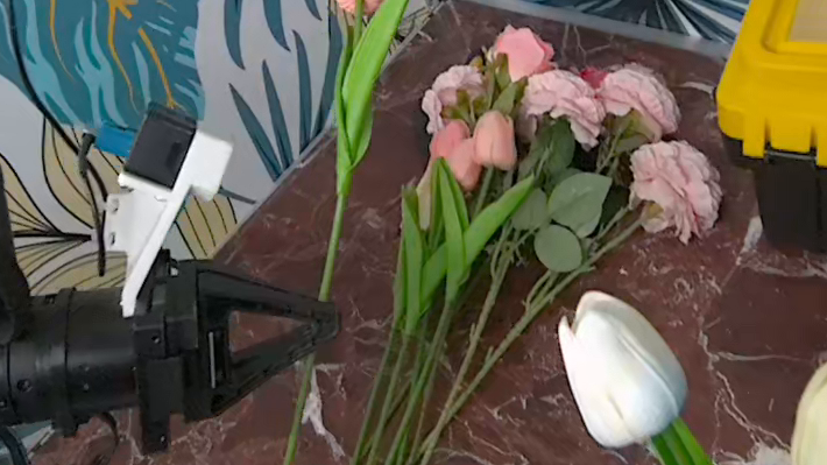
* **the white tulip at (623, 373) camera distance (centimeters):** 24
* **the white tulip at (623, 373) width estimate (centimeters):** 3
